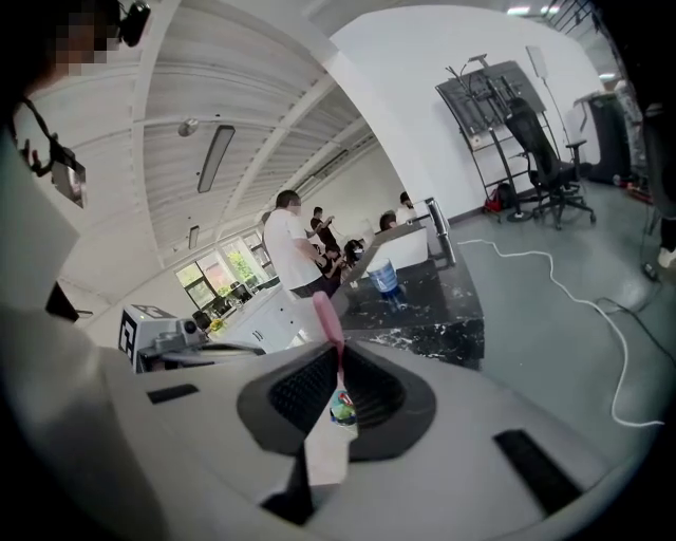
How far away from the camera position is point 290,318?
194.7 centimetres

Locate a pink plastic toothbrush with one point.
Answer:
(325, 316)

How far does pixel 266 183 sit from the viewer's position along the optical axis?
12.083 feet

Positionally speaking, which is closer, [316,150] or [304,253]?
[304,253]

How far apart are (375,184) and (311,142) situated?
7.940ft

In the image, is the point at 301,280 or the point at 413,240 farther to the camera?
the point at 301,280

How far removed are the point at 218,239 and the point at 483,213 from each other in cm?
656.9

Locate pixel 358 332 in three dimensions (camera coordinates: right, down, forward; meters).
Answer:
(0.049, 0.179, 0.397)

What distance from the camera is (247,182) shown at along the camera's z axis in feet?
9.028

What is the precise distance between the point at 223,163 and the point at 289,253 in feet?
7.418

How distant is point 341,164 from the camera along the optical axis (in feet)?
15.558

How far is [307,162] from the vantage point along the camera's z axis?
3.828 m

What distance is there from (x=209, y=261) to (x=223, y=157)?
12.249 ft

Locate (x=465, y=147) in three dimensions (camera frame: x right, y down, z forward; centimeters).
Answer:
(155.0, -145.1, 138.8)

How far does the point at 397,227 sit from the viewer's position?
1.150 m

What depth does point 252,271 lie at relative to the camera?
511.9cm

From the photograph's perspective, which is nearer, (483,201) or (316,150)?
(483,201)

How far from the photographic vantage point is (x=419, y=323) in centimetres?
30.3
